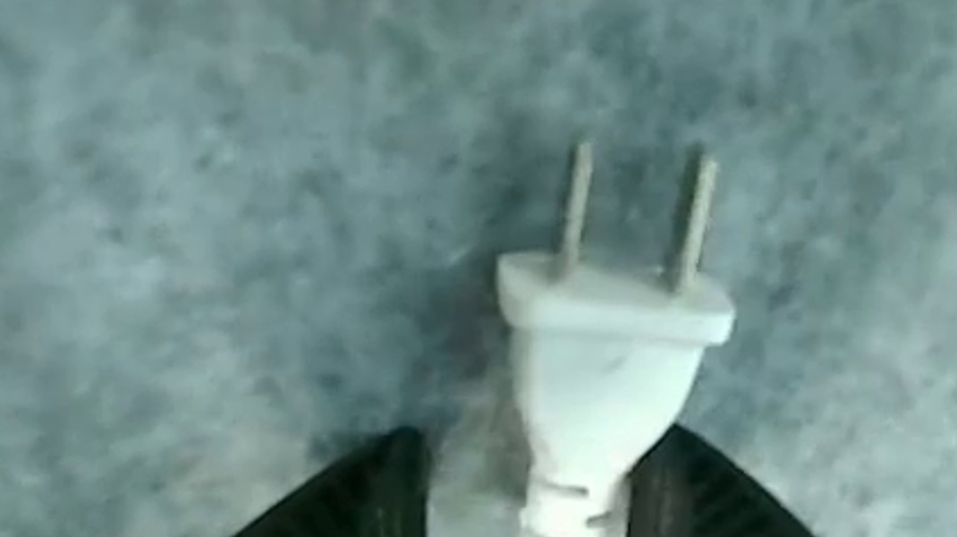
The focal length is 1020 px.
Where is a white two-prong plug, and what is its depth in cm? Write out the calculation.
Pixel: (608, 343)
Opposite edges: (513, 374), (698, 360)
Size in pixels = √((698 − 513)² + (374 − 360)²) = 186 px
Real size ≈ 1.8 cm
Distance from the camera = focal length × real size ÷ size in pixels = 1020 × 1.8 ÷ 186 = 9.9 cm
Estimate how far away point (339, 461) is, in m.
0.112
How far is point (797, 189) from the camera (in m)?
0.109
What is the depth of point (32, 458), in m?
0.109
